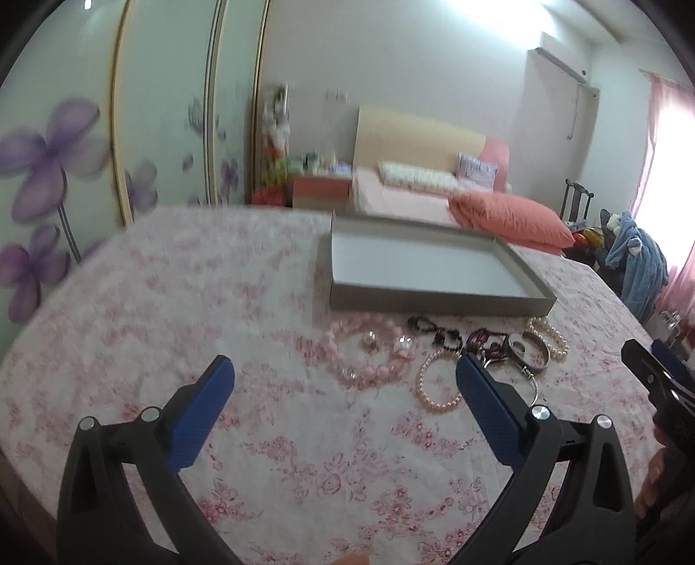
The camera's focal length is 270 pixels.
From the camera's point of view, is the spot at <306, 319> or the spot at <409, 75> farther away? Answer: the spot at <409, 75>
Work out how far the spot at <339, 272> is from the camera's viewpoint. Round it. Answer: 0.3 metres
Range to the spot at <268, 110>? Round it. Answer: 1.7 metres
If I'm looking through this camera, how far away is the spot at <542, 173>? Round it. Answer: 2.1 metres
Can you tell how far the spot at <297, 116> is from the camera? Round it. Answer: 1.9 metres
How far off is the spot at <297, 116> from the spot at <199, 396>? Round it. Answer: 2.4 metres
